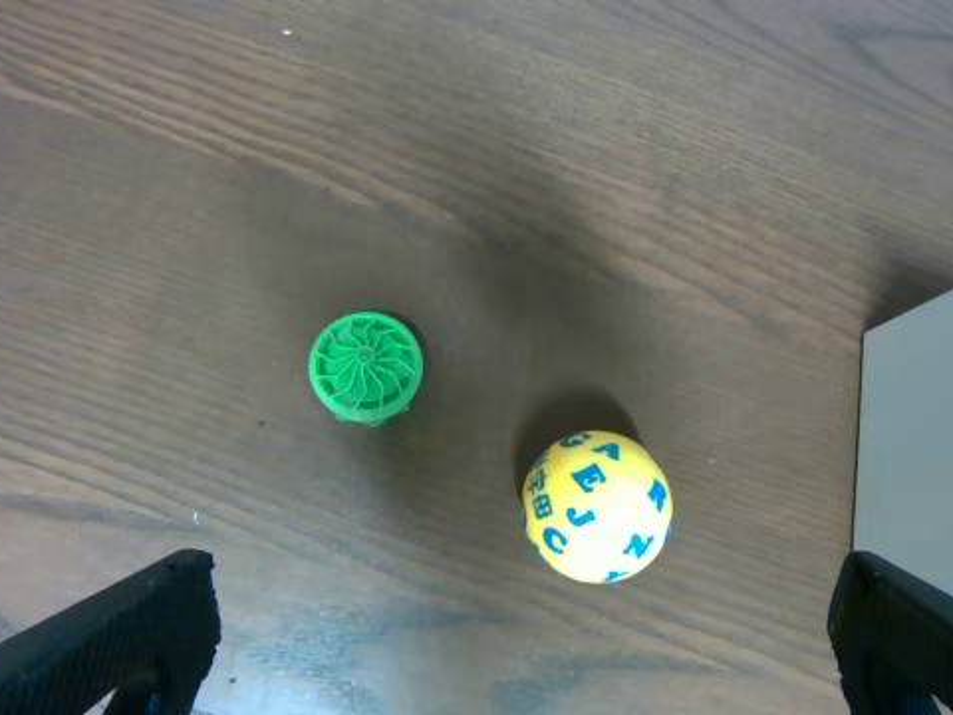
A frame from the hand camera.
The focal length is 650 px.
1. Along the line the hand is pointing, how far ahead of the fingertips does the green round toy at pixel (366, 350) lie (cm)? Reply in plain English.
Counting only the direction the gripper points, the green round toy at pixel (366, 350) is ahead of the jaw tips by 20.0 cm.
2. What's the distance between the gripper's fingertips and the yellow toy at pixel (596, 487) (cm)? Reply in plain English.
The gap from the gripper tips to the yellow toy at pixel (596, 487) is around 17.0 cm.
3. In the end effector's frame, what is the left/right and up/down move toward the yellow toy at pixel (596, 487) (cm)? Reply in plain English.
The sideways and vertical offset from the gripper's axis to the yellow toy at pixel (596, 487) is 3.3 cm right and 8.9 cm down.
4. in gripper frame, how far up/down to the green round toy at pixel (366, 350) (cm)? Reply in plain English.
The up/down move of the end effector in its own frame that lines it up with the green round toy at pixel (366, 350) is 5.6 cm down.
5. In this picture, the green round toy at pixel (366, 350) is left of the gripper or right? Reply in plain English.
To bring the tool in line with the green round toy at pixel (366, 350), nudge it left.
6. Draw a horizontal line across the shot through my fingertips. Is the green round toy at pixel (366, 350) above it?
Yes.
